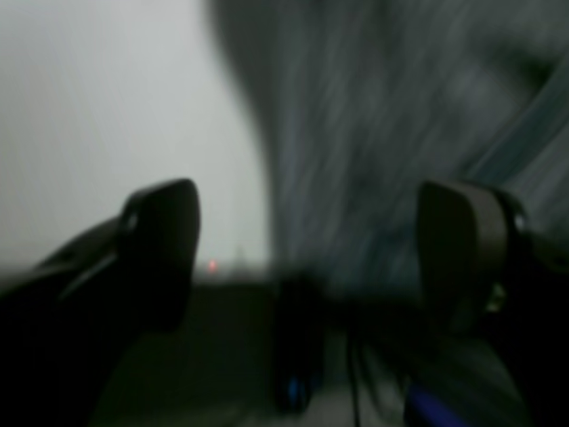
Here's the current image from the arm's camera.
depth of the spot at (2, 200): 13 centimeters
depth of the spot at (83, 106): 14 centimeters
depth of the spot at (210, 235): 15 centimeters
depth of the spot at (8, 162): 13 centimeters
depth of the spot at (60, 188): 14 centimeters
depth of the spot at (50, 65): 13 centimeters
